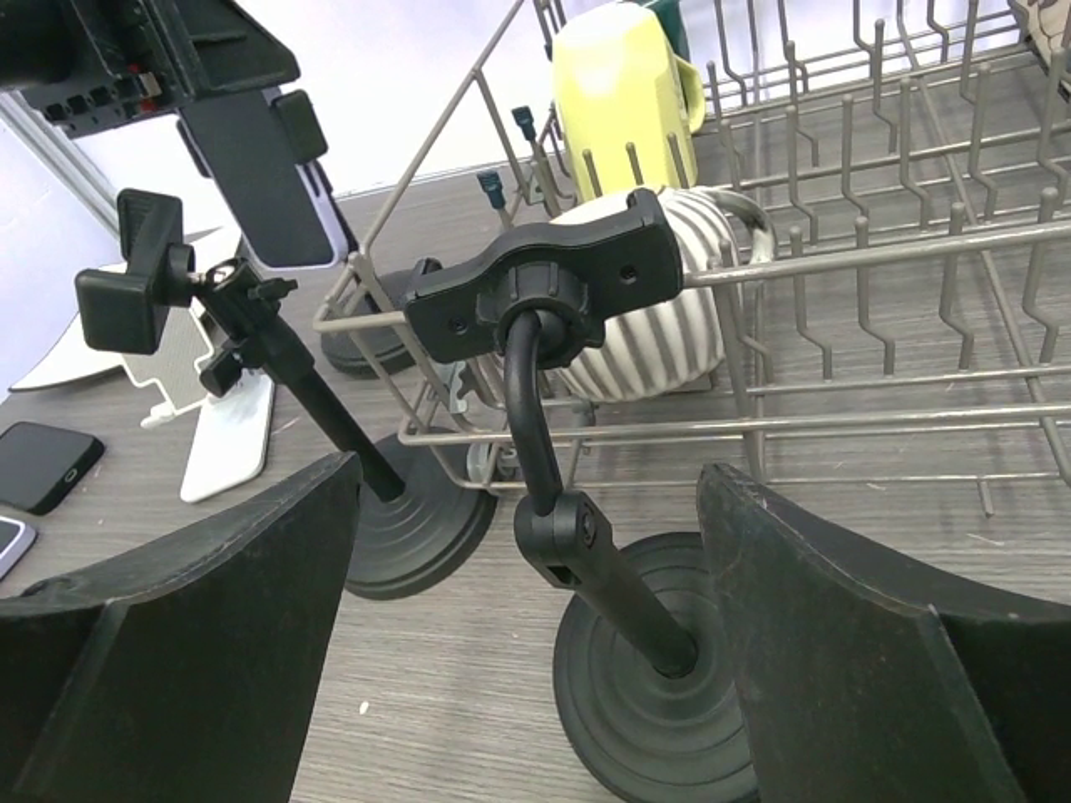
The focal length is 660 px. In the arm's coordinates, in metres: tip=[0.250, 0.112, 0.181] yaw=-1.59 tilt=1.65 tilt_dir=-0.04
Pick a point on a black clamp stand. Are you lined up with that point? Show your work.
Black clamp stand: pixel (645, 695)
Where the gripper would land if lowered vertically: (546, 513)
Error right in the image ~ -0.010 m, after correcting for the viewing angle (in raw pixels, the point is right of the landing spot)
Error up in the image ~ 0.007 m, after correcting for the viewing angle (in raw pixels, the point is below the landing spot)
Image right, in the arm's axes = (cos(yaw), sin(yaw)) = (cos(-1.59), sin(-1.59)) = (-0.019, -1.000)
Image up, in the arm's axes = (-sin(yaw), cos(yaw)) = (1.000, -0.019)
Move = error right * image right + error up * image up = -0.010 * (-0.019, -1.000) + 0.007 * (1.000, -0.019) = (0.007, 0.010) m
New position = tip + move = (0.250, 0.112) + (0.007, 0.010) = (0.257, 0.122) m
Length of the move = sqrt(0.007**2 + 0.010**2) = 0.012 m
Lined up (within 0.02 m)? 0.012 < 0.02, so yes
